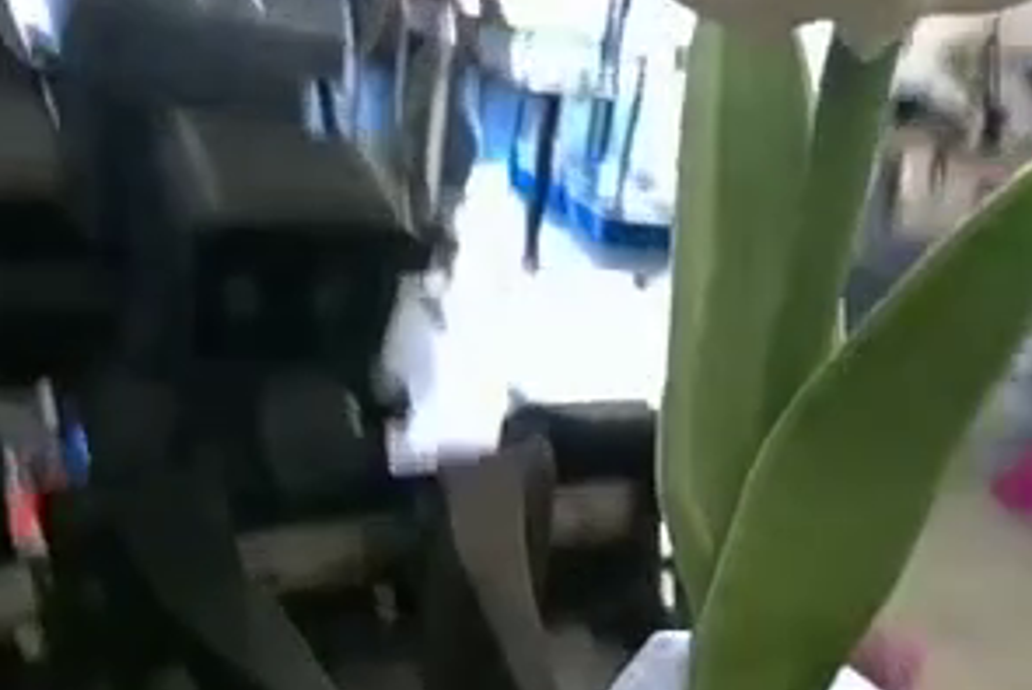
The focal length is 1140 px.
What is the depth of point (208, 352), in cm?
23.1
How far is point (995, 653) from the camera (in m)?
2.335
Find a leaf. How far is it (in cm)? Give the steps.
Position in the image: (844, 478)
Endpoints: (794, 400), (937, 482)
Apparent size = sqrt((937 - 794)^2 + (482 - 400)^2) = 165 px
Real size ≈ 1.2 cm
Distance = focal length * real size / apparent size = 1140 * 1.2 / 165 = 8.3 cm
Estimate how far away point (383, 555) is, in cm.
24.9
